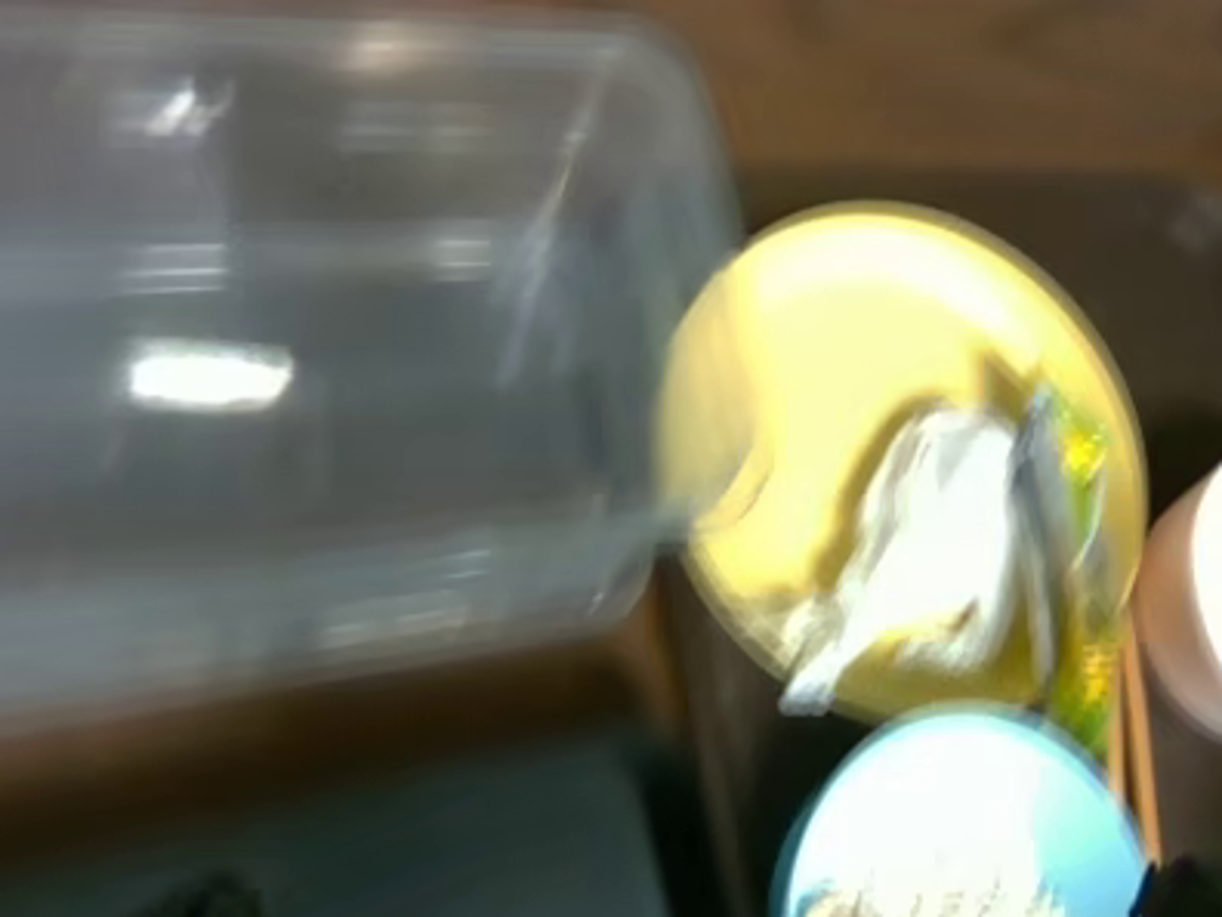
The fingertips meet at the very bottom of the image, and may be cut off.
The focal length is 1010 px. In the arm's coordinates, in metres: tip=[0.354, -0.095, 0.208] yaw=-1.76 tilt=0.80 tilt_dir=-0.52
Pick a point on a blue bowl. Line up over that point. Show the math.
Blue bowl: at (967, 770)
Spot straight below the gripper: (457, 870)
Gap right in the picture: about 0.150 m
Gap up in the picture: about 0.031 m
Picture right, in the arm's axes = (cos(yaw), sin(yaw)) = (cos(-1.76), sin(-1.76)) = (-0.188, -0.982)
Picture up, in the arm's axes = (-sin(yaw), cos(yaw)) = (0.982, -0.188)
Move = gap right * picture right + gap up * picture up = 0.150 * (-0.188, -0.982) + 0.031 * (0.982, -0.188) = (0.002, -0.153) m
Goal = tip + move = (0.354, -0.095) + (0.002, -0.153) = (0.356, -0.248) m
Length of the move = sqrt(0.002^2 + (-0.153)^2) = 0.153 m
Lined up to begin with (within 0.02 m)? 0.153 >= 0.02, so no
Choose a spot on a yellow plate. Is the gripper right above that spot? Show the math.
Yellow plate: at (877, 297)
Spot straight below the gripper: (457, 870)
Gap right in the picture: about 0.139 m
Gap up in the picture: about 0.207 m
Picture right, in the arm's axes = (cos(yaw), sin(yaw)) = (cos(-1.76), sin(-1.76)) = (-0.188, -0.982)
Picture up, in the arm's axes = (-sin(yaw), cos(yaw)) = (0.982, -0.188)
Move = gap right * picture right + gap up * picture up = 0.139 * (-0.188, -0.982) + 0.207 * (0.982, -0.188) = (0.177, -0.175) m
Goal = tip + move = (0.354, -0.095) + (0.177, -0.175) = (0.531, -0.270) m
Length of the move = sqrt(0.177^2 + (-0.175)^2) = 0.249 m
Lined up (within 0.02 m)? 0.249 >= 0.02, so no
